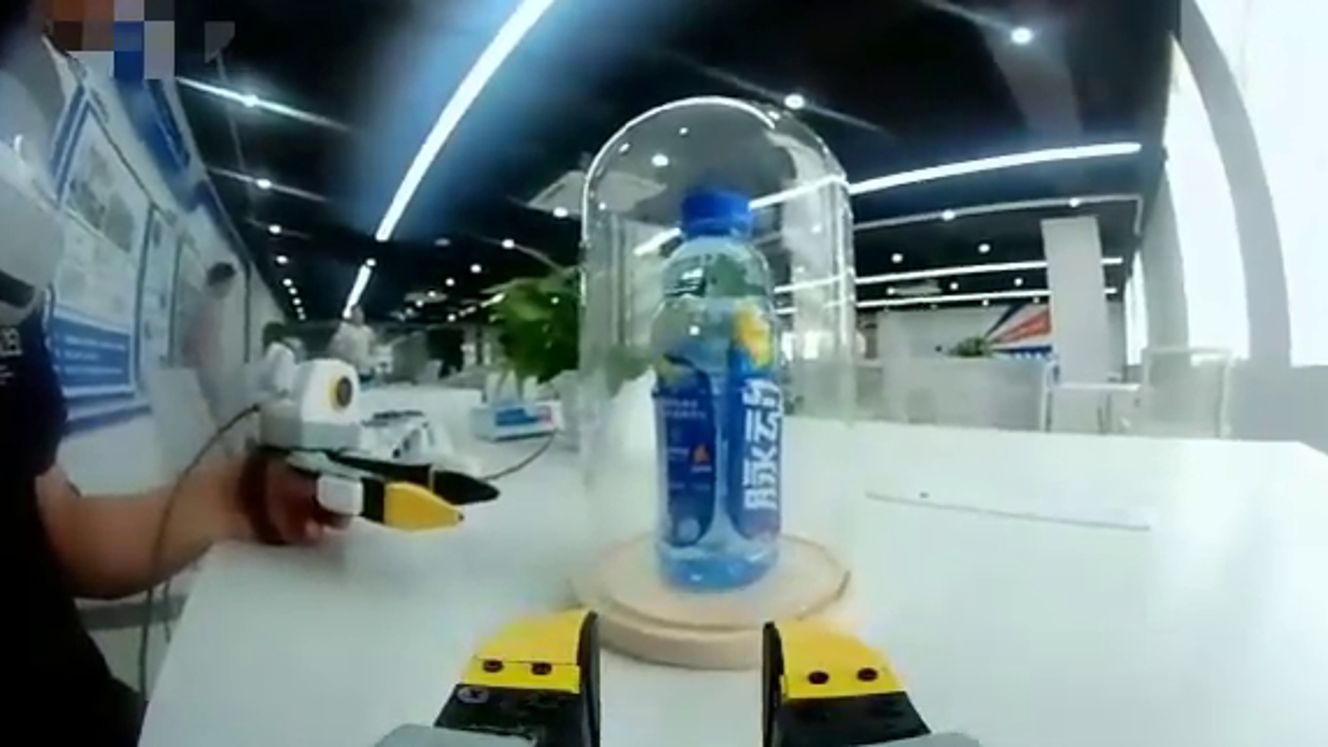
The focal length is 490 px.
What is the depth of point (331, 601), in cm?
21.3
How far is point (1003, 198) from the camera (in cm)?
375.3
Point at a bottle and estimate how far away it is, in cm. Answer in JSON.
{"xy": [717, 333], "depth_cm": 23.4}
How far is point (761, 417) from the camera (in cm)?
24.2
